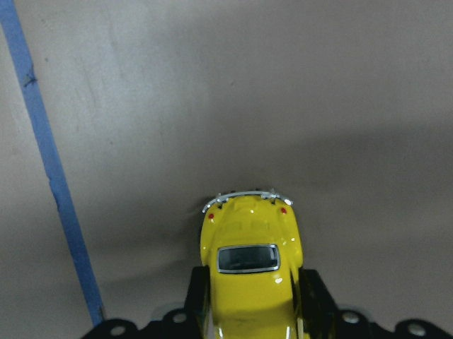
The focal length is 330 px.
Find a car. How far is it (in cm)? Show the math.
Pixel: (250, 245)
Edges: (209, 269), (302, 263)
Apparent size = √((302 − 209)² + (269 − 263)²) = 93 px
Real size ≈ 3.9 cm
Depth = focal length × real size ÷ apparent size = 330 × 3.9 ÷ 93 = 13.8 cm
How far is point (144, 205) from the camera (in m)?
0.172
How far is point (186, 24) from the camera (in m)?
0.151
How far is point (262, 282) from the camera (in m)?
0.126
